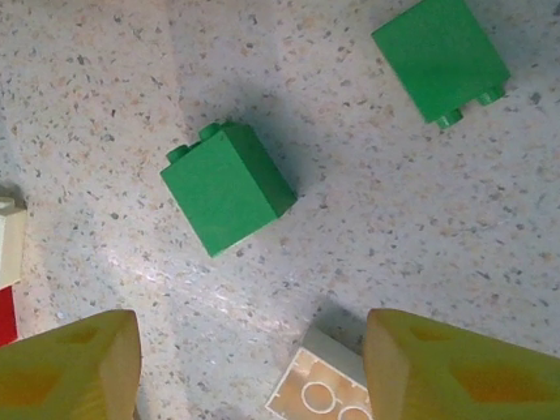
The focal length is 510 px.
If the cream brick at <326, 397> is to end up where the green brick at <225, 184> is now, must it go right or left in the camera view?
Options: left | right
left
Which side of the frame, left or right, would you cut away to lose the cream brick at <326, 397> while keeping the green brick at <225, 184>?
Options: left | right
right
